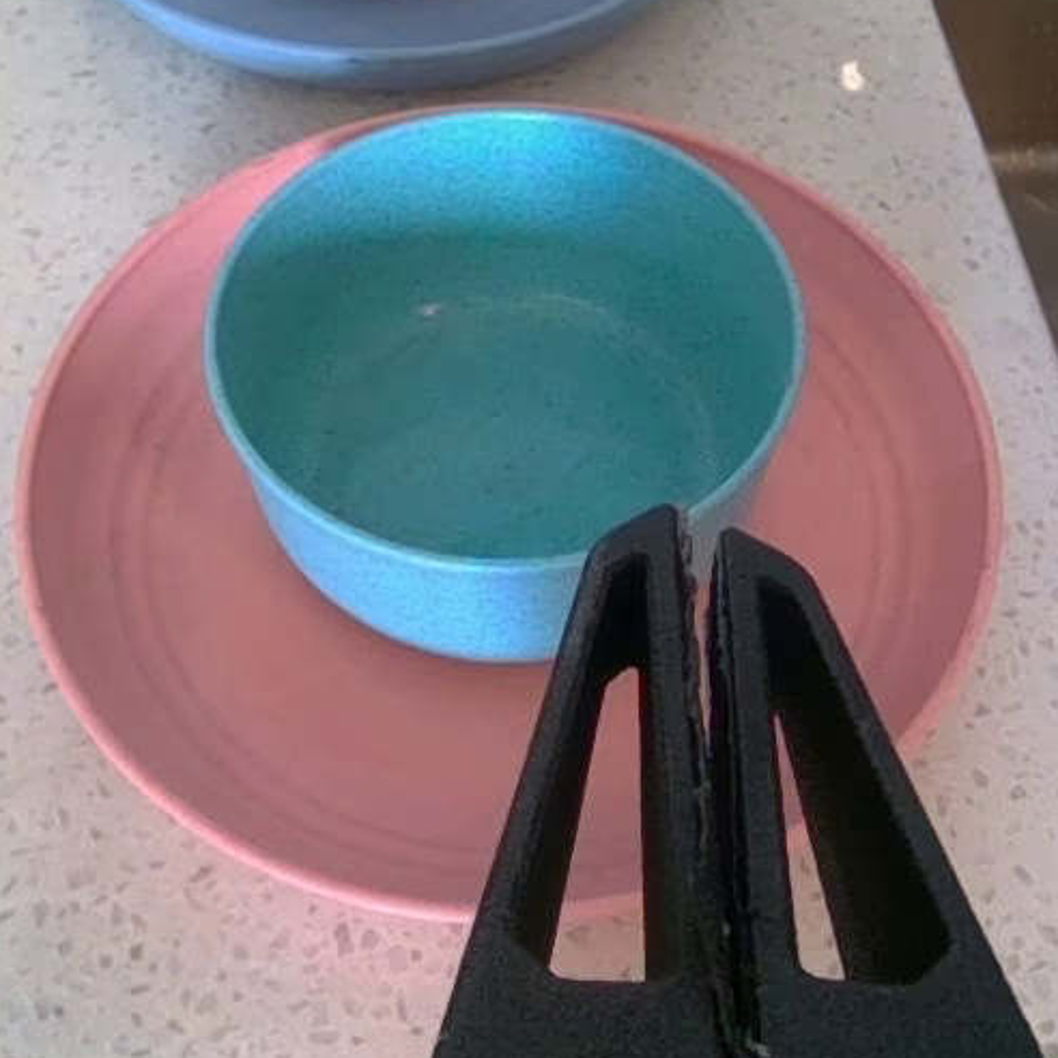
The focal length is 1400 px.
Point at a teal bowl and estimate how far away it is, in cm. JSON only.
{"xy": [510, 297], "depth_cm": 31.9}
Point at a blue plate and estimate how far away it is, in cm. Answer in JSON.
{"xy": [472, 29], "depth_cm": 38.1}
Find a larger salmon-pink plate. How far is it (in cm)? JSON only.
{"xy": [310, 738], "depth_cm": 28.1}
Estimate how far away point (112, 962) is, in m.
0.269
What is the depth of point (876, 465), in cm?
30.4
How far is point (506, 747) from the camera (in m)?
0.284
